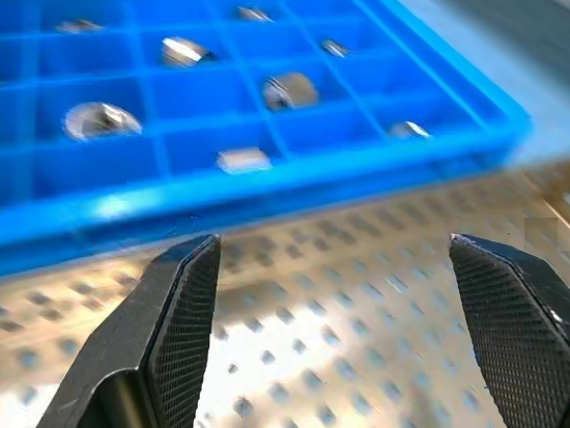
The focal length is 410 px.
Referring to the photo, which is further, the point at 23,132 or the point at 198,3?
the point at 198,3

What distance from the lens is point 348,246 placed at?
197 millimetres

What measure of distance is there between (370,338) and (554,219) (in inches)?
5.31

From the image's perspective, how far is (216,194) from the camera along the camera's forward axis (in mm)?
153

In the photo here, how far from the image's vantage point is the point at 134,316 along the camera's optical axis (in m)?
0.07

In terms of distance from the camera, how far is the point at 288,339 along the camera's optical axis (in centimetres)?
16.9

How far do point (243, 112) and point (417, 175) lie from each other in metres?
0.11

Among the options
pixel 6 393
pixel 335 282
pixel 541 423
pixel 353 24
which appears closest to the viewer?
pixel 541 423

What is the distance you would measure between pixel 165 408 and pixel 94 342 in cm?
1.5

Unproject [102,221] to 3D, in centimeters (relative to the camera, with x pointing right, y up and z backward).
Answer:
(-6.2, -0.2, -13.8)

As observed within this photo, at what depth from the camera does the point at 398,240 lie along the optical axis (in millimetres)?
202

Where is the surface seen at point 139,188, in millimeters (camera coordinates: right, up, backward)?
(-52, 9, -145)

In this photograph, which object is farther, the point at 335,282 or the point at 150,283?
the point at 335,282

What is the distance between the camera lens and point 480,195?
0.737ft

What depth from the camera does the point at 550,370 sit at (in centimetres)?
6.4

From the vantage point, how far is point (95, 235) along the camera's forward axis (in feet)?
0.48

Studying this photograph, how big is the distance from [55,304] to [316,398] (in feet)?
0.35

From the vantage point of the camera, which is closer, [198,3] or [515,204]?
[515,204]

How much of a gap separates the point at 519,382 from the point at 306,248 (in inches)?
4.95

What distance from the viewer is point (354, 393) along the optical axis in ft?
0.52

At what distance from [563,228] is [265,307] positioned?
170 mm

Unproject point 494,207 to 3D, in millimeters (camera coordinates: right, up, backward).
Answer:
(115, 3, -222)

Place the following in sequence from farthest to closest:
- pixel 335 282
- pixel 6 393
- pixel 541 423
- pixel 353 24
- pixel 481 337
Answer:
1. pixel 353 24
2. pixel 335 282
3. pixel 6 393
4. pixel 481 337
5. pixel 541 423
